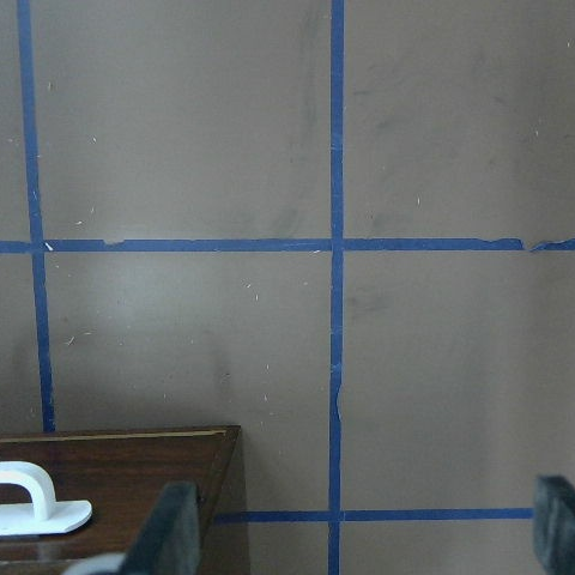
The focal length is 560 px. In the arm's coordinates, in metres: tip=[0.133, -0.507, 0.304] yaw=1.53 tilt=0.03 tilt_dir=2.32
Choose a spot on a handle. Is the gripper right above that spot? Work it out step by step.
Handle: at (6, 522)
Where the gripper would land: (328, 330)
Gap right in the picture ≈ -0.206 m
Gap up in the picture ≈ -0.096 m
Picture right, in the arm's axes = (cos(yaw), sin(yaw)) = (cos(1.53), sin(1.53)) = (0.041, 0.999)
Picture up, in the arm's axes = (-sin(yaw), cos(yaw)) = (-0.999, 0.041)
Move = gap right · picture right + gap up · picture up = -0.206 · (0.041, 0.999) + (-0.096) · (-0.999, 0.041) = (0.087, -0.210) m
Goal = tip + move = (0.133, -0.507) + (0.087, -0.210) = (0.220, -0.717) m
Length of the move = √(0.087² + (-0.210)²) = 0.227 m
Lined up (within 0.02 m)? 0.227 ≥ 0.02, so no
